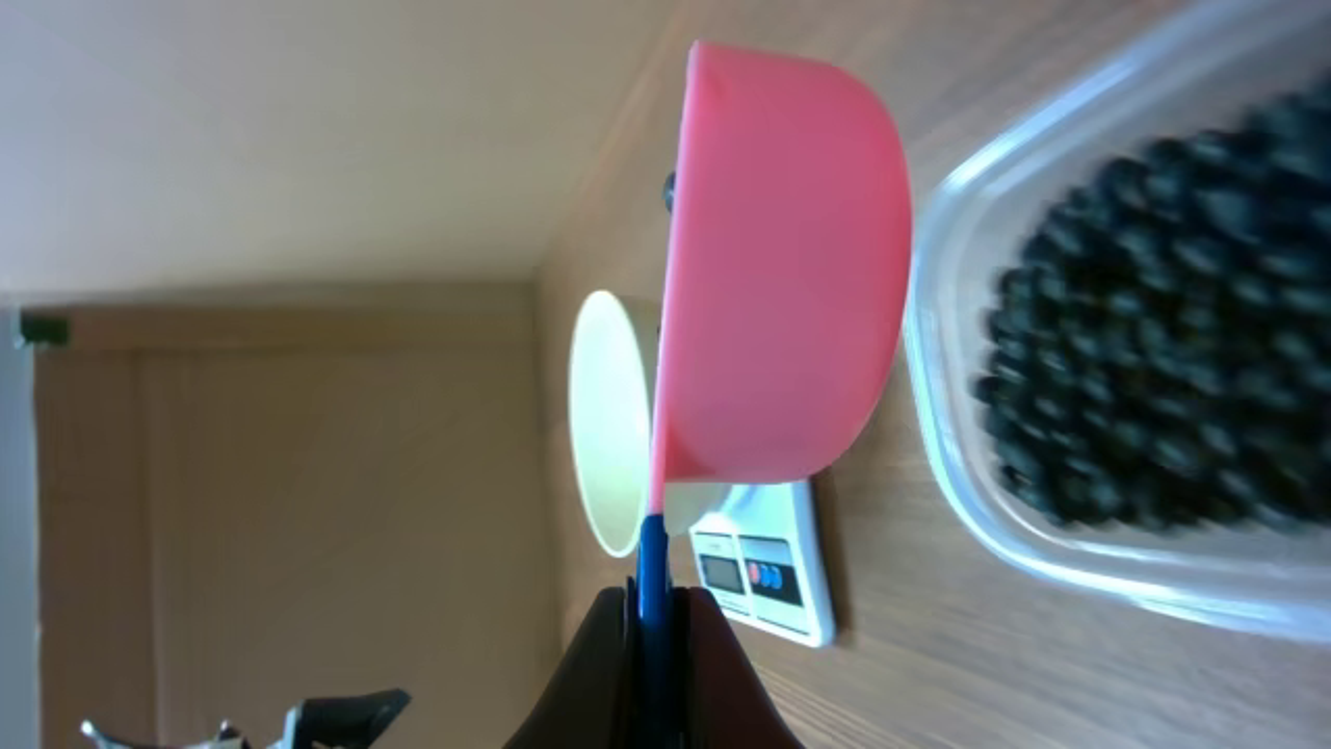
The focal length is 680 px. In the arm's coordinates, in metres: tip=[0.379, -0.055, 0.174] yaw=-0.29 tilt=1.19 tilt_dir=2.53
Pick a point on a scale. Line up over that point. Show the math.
Scale: pixel (755, 539)
Where the gripper would land: (1220, 506)
Error right in the image ≈ -0.264 m
Error up in the image ≈ -0.109 m
Image right, in the arm's axes = (cos(yaw), sin(yaw)) = (cos(-0.29), sin(-0.29)) = (0.958, -0.286)
Image up, in the arm's axes = (-sin(yaw), cos(yaw)) = (0.286, 0.958)
Move = error right × image right + error up × image up = -0.264 × (0.958, -0.286) + (-0.109) × (0.286, 0.958) = (-0.284, -0.029) m
Goal = tip + move = (0.379, -0.055) + (-0.284, -0.029) = (0.095, -0.084) m
Distance to move = √((-0.284)² + (-0.029)²) = 0.285 m
Lined up already (within 0.02 m)? 0.285 ≥ 0.02, so no
